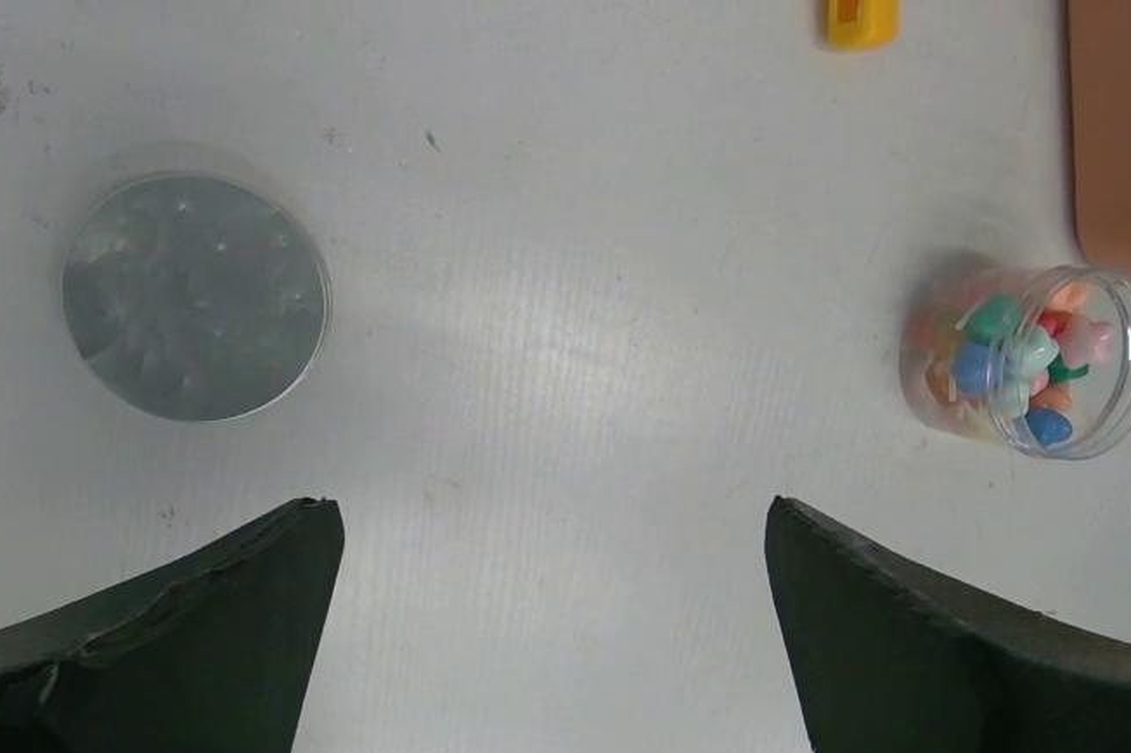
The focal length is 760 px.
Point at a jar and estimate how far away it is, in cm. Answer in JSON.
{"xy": [1033, 355], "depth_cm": 32.2}
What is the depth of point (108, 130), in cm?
24.2
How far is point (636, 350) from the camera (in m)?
0.314
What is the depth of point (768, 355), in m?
0.334
